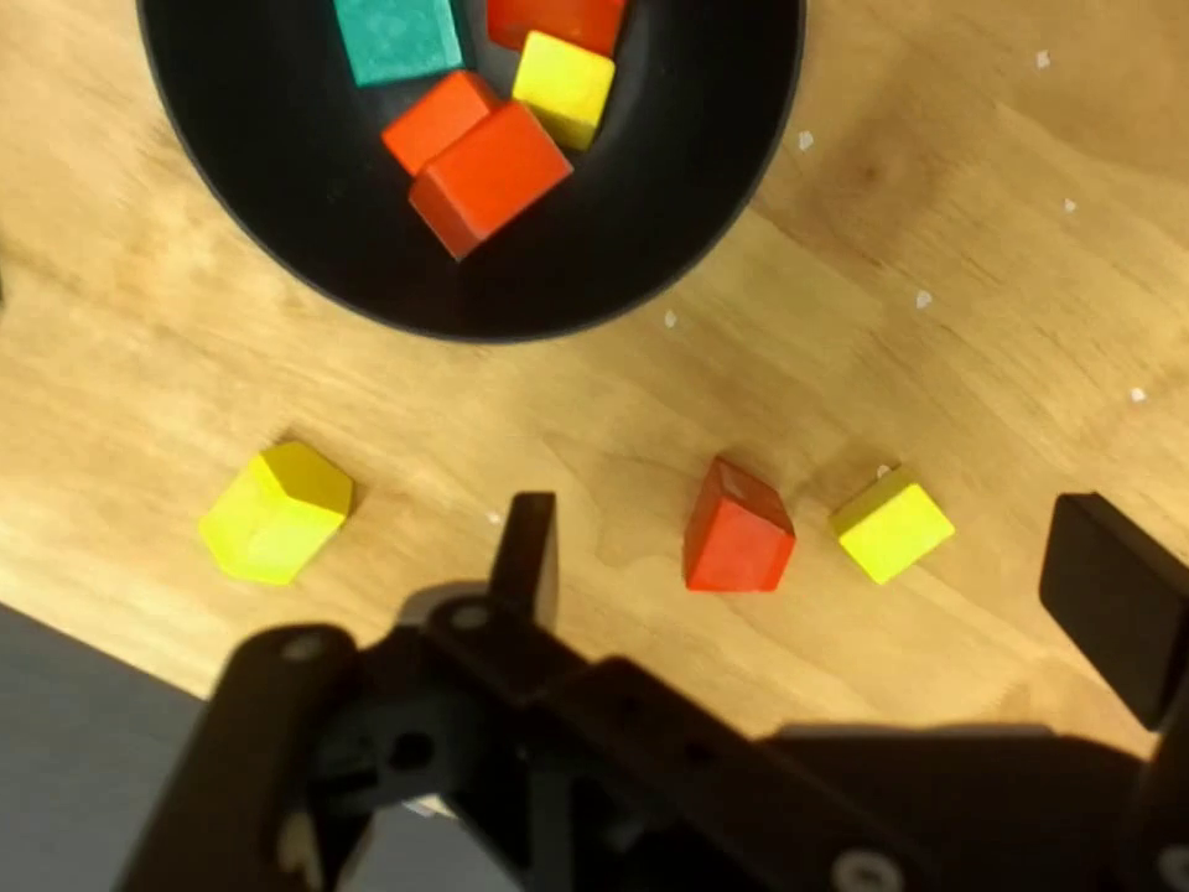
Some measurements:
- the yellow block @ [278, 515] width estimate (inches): 2
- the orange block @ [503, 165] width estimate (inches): 1
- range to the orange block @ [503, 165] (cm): 27
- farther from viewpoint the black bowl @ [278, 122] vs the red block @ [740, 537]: red block
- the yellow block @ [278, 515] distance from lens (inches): 12
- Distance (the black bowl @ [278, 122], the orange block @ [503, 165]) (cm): 7
